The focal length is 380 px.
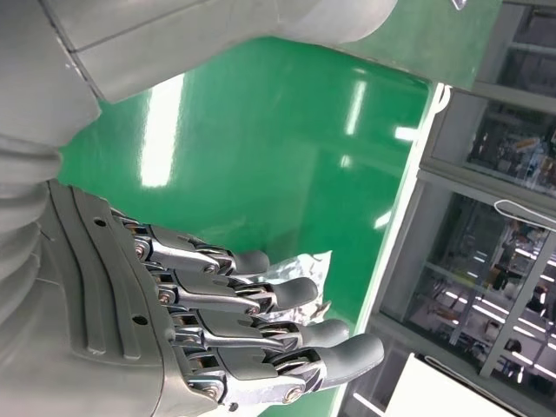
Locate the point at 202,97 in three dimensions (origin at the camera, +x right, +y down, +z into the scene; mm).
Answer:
(-52, -78, 267)

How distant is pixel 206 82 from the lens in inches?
10.37

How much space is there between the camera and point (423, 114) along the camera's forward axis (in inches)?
26.79

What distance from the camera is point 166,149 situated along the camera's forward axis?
259 millimetres

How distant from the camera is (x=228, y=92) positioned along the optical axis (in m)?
0.283

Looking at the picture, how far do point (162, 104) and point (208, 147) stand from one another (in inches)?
2.11

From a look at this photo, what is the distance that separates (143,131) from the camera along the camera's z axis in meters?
0.240

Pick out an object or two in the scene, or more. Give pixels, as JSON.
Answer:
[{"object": "belt", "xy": [281, 148]}]

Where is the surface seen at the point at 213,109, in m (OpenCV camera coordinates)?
(-0.047, -0.072, 0.279)

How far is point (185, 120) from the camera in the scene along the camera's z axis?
263 mm

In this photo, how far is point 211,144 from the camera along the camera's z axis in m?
0.290

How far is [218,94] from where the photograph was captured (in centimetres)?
27.6
